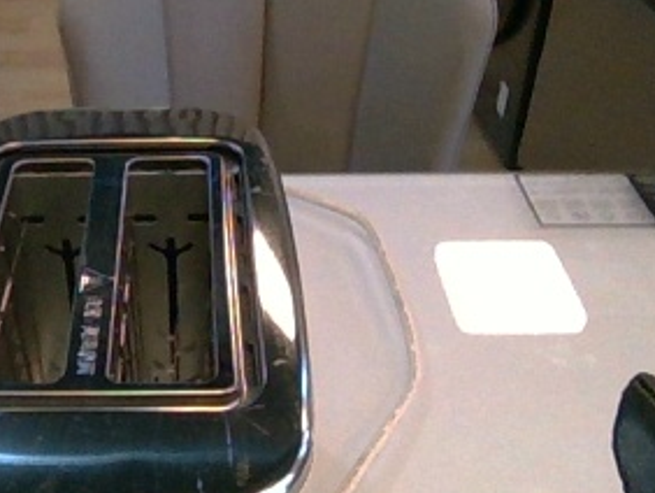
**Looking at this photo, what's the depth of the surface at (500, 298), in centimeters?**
about 66.6 cm

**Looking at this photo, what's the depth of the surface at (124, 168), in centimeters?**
about 41.2 cm

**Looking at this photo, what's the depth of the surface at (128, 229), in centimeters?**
about 39.4 cm

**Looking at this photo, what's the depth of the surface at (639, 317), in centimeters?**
about 66.6 cm

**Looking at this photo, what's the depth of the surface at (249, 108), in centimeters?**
about 116.6 cm

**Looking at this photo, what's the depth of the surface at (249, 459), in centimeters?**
about 28.7 cm

